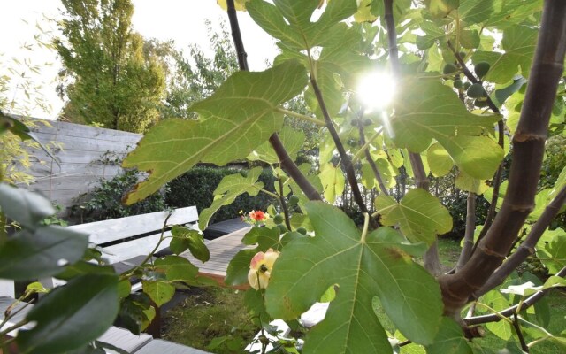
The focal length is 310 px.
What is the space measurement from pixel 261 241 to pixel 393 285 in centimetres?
34

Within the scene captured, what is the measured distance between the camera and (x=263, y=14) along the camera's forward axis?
1.49 feet

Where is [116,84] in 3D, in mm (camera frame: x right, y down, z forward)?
(-5705, -3163, 10586)

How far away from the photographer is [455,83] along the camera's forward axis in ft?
2.06

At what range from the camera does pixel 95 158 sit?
18.3 feet

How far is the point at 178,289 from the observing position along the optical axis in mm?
3881

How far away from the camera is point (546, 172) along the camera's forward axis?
3889 mm

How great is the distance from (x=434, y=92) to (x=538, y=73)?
0.13 meters

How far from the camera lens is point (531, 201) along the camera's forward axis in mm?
422

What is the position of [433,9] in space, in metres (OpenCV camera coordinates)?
(0.27, -0.30, 0.55)

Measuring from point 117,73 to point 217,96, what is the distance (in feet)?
40.5

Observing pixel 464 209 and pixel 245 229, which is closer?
pixel 245 229

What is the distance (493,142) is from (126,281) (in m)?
0.63

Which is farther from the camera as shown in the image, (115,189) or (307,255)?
(115,189)

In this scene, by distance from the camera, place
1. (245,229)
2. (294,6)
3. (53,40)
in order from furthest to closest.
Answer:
(245,229)
(53,40)
(294,6)

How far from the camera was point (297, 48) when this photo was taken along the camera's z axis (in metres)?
0.50

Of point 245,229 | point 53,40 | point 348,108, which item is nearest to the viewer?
point 348,108

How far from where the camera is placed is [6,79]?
258 cm

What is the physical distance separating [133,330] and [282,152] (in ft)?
1.29

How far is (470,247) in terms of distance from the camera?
0.70 meters

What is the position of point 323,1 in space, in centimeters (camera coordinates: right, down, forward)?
(10, -44, 77)

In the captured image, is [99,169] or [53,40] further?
[99,169]

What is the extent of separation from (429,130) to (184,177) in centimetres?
725
